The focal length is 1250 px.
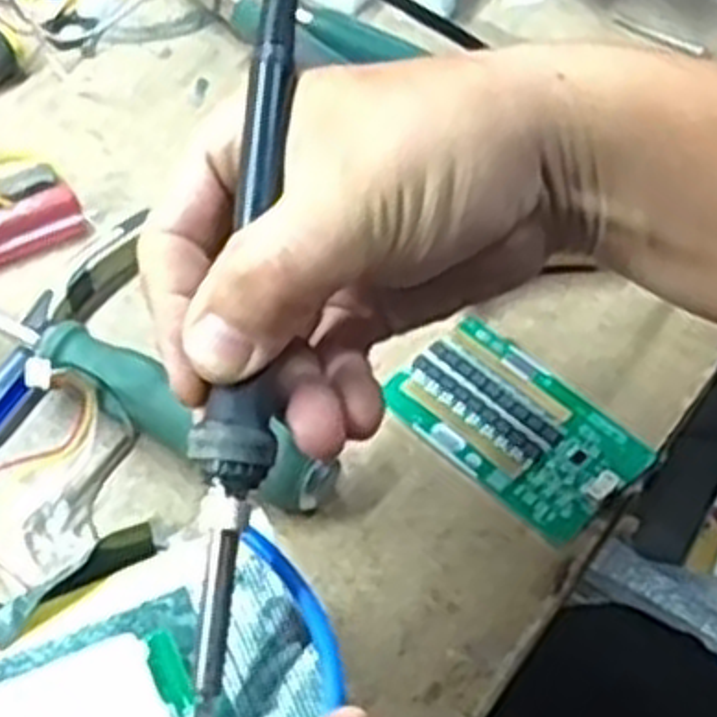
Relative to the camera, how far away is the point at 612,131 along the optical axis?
339 millimetres

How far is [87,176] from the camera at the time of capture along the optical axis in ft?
1.76

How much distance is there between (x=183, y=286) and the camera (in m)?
0.34

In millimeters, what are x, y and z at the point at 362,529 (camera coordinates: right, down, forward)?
(1, 59, 432)

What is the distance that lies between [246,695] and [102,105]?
31.9 centimetres

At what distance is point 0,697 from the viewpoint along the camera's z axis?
0.32m

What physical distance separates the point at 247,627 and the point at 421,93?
0.15 metres

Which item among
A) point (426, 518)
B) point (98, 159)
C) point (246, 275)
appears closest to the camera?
point (246, 275)

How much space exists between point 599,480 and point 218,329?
0.590 ft

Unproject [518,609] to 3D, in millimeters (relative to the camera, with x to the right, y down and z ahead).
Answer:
(53, 83, 415)

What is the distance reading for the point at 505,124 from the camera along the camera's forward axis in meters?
0.33

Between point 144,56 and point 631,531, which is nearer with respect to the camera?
point 144,56

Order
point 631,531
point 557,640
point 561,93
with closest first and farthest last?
point 561,93 → point 557,640 → point 631,531

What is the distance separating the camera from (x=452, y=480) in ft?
1.45

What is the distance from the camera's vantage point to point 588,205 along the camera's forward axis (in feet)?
1.15

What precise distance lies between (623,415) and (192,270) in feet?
0.63

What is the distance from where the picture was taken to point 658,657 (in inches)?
25.94

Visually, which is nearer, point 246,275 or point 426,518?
point 246,275

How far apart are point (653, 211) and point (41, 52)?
33.3 cm

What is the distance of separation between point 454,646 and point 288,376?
0.12 meters

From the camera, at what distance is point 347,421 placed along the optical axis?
0.33m

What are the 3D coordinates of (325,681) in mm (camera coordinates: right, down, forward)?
(-9, 86, 328)

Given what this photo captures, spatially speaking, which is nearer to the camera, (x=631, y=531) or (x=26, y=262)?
(x=26, y=262)
